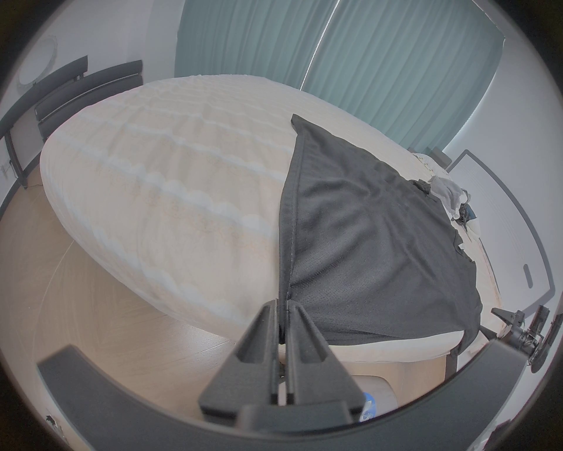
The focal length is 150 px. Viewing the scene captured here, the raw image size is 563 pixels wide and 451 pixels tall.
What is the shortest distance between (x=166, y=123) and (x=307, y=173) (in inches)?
9.33

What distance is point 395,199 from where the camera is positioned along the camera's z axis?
0.232 m

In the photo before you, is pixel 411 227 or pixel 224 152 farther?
pixel 411 227

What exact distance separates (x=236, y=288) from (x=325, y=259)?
0.076 metres

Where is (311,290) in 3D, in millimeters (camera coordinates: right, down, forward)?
(25, 51, 114)

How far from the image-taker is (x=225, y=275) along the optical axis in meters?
0.103

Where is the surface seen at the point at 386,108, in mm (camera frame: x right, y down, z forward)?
(1044, -1150, 1071)

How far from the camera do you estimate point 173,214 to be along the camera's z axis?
4.38 inches

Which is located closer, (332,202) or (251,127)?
(332,202)

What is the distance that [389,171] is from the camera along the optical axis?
287 mm

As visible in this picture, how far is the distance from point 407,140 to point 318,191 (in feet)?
6.322

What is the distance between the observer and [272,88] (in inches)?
24.41

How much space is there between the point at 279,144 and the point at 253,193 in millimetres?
129

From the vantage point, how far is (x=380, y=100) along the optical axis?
1.035m

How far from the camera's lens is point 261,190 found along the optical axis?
0.157 m

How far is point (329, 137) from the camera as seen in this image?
27.1cm

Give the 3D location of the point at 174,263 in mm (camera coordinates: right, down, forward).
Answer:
(-78, 28, 98)

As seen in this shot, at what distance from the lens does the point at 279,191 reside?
164 mm

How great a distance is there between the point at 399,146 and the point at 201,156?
140.4cm

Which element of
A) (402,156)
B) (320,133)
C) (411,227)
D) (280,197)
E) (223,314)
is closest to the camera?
(223,314)

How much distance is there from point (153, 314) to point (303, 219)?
1.753 feet

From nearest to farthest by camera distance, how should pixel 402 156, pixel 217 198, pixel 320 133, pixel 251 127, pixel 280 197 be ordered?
pixel 217 198
pixel 280 197
pixel 251 127
pixel 320 133
pixel 402 156

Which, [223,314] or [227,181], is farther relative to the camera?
[227,181]
